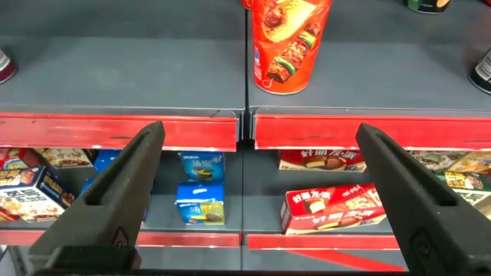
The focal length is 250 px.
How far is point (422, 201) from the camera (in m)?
0.08
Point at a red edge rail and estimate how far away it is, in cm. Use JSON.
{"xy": [29, 129], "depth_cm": 27.0}
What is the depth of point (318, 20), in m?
0.23
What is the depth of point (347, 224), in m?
0.55
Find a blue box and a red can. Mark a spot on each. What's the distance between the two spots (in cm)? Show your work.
Blue box: pixel (198, 198), depth ≈ 49.0 cm
Red can: pixel (288, 20), depth ≈ 22.4 cm
Gap across the image ≈ 26.0 cm
Depth gap = 49.0 − 22.4 = 26.6 cm
Total distance = √(gap across the image² + depth gap²) = √(26.0² + 26.6²) = 37.2 cm
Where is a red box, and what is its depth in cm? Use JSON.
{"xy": [323, 209], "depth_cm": 49.9}
